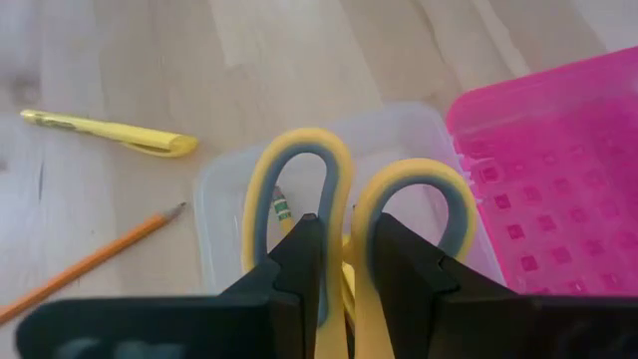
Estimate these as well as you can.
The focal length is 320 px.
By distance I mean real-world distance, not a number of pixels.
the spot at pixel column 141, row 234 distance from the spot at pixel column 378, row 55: 18.9 centimeters.
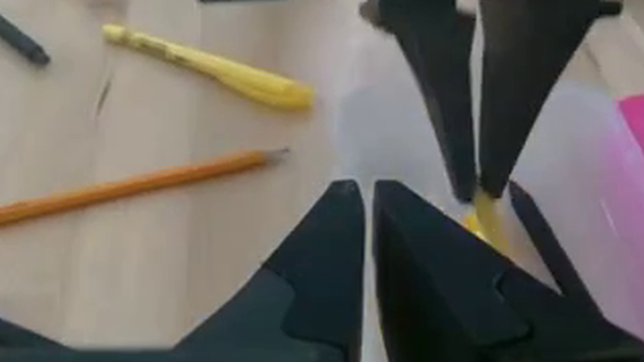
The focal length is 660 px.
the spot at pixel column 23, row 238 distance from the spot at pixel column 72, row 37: 14.9 centimeters.
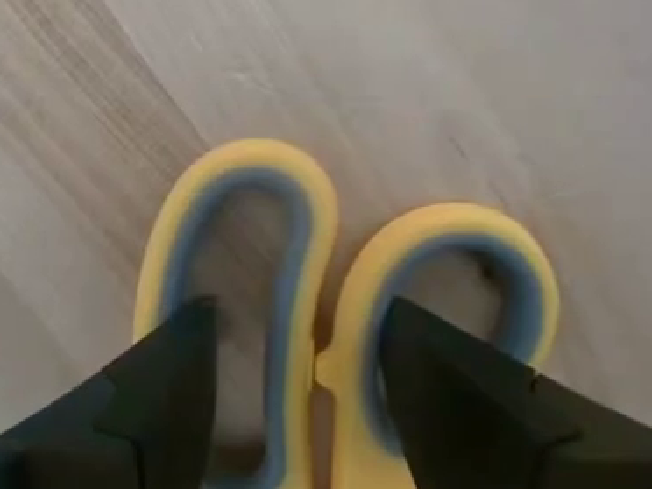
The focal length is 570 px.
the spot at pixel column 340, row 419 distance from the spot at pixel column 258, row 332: 2.2 centimeters.
